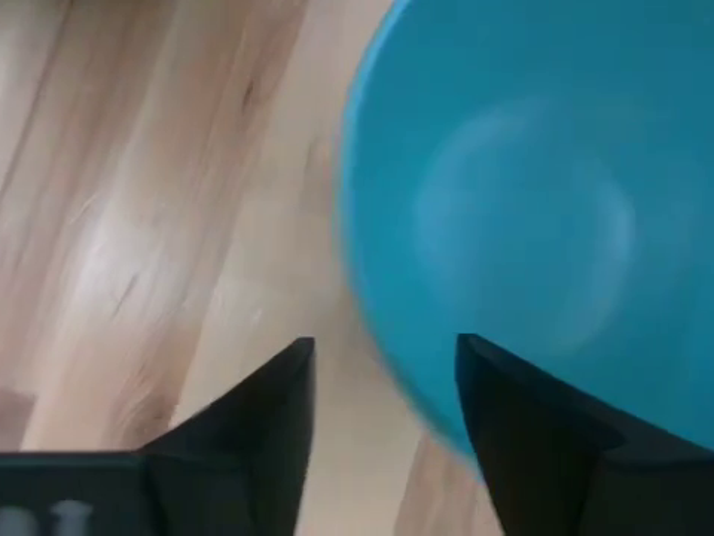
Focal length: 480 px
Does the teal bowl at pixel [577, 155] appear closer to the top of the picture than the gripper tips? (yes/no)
Yes.
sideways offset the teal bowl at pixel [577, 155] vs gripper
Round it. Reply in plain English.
Seen from the wrist camera, the teal bowl is offset from the fingertips by 8 cm to the right.
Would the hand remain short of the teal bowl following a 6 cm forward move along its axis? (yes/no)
Yes
